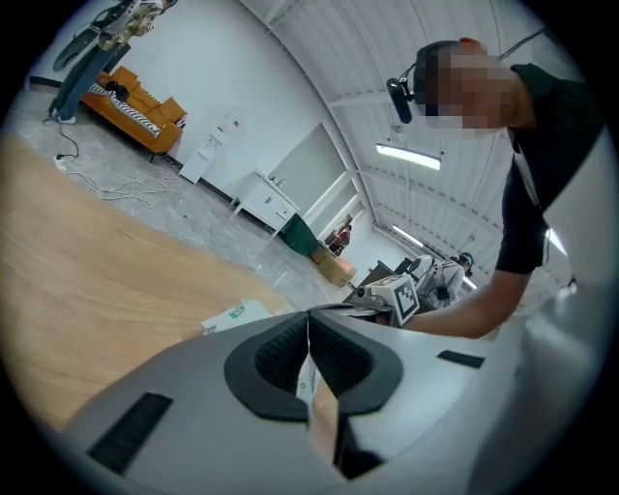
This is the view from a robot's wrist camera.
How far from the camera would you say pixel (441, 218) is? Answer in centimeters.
I'd estimate 278.9 centimeters.
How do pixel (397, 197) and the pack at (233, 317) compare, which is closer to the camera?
Should be the pack at (233, 317).
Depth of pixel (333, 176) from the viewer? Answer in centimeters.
Around 373.8 centimeters.
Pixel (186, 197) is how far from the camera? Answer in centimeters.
138.7 centimeters, roughly.
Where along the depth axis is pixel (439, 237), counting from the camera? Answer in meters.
Its depth is about 3.338 meters.
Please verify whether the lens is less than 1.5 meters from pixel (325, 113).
no
